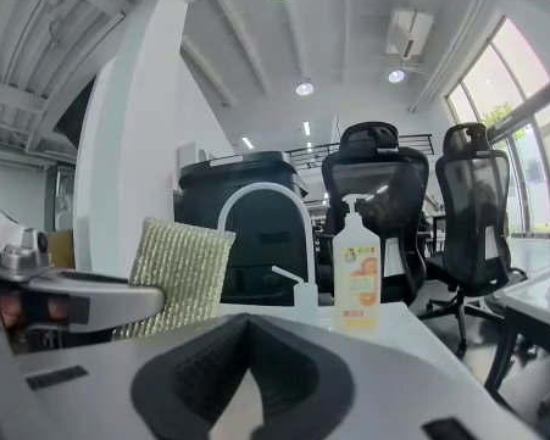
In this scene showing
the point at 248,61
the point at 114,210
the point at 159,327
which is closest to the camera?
the point at 159,327

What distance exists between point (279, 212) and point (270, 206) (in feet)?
0.140

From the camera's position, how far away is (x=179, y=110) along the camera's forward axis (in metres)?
1.995

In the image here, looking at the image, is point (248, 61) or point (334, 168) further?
point (248, 61)

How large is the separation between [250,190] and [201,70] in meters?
5.799

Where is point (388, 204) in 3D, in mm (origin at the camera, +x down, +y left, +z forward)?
(-69, -481, 728)

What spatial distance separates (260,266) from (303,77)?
19.606ft

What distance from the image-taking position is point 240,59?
4101 mm

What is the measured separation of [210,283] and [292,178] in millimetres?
641

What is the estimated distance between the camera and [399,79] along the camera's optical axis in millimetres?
4178

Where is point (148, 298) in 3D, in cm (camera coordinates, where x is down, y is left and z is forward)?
(6.2, 9.9, 11.8)

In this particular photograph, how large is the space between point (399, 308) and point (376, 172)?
53.4 cm

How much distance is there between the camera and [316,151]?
5528 mm

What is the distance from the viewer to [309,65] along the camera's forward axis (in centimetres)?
430.9

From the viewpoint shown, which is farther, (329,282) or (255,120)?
(255,120)

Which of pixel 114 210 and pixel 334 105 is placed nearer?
pixel 114 210

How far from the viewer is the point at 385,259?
2.289ft

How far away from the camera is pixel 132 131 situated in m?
0.460

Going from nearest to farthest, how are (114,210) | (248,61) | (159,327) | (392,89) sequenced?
(159,327), (114,210), (248,61), (392,89)

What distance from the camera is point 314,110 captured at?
17.156ft

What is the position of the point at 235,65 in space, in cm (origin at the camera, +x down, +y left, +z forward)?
(-438.4, 99.1, 425.8)

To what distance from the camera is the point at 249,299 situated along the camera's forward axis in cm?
65.2

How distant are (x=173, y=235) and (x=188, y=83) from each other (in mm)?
3137
